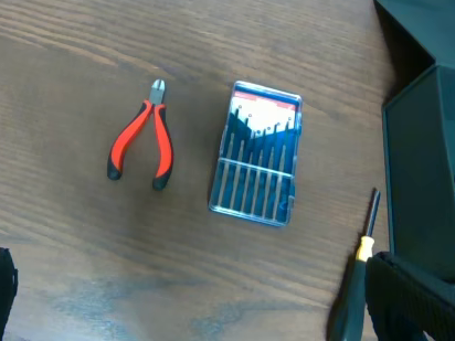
Prompt: Suppose another picture is butted against this photo's left edge. Is the yellow collar nearer that shared border than the opposite edge?
Response: no

Prompt: If I pad the canvas so the yellow collar ends up centred, which side needs the extra padding, left or right?
Response: right

